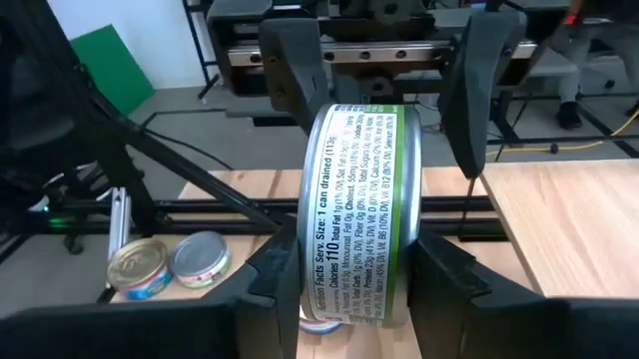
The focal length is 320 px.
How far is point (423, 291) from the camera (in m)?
0.081
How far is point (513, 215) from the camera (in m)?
0.343
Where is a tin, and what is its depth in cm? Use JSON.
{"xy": [360, 190], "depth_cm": 9.1}
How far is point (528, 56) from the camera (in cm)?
18.2
